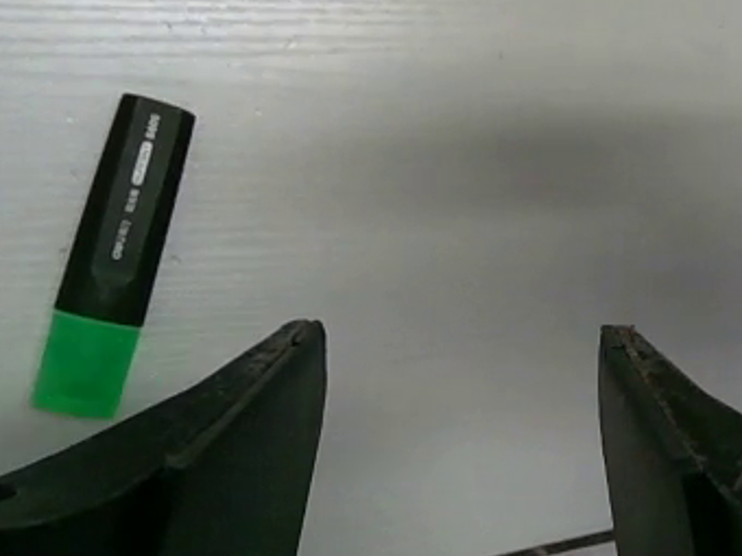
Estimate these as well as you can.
Forward gap along the gripper's axis between gripper tips and the green highlighter at (114, 256)? No need to be exact.
Approximately 87 millimetres
Relative to my fingertips, how far to the side is the green highlighter at (114, 256)? No need to be exact.
Left 115 millimetres
